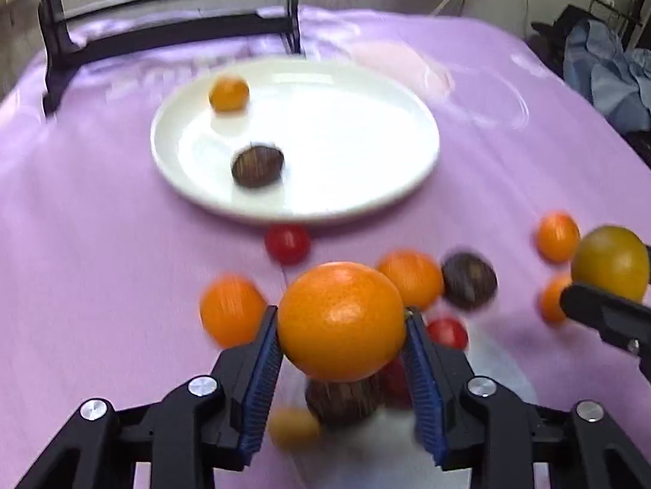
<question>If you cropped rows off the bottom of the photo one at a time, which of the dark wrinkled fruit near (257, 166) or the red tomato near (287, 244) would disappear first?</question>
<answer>the red tomato</answer>
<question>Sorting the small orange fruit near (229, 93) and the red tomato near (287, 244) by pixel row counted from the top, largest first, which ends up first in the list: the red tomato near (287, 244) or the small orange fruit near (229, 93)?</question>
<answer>the red tomato</answer>
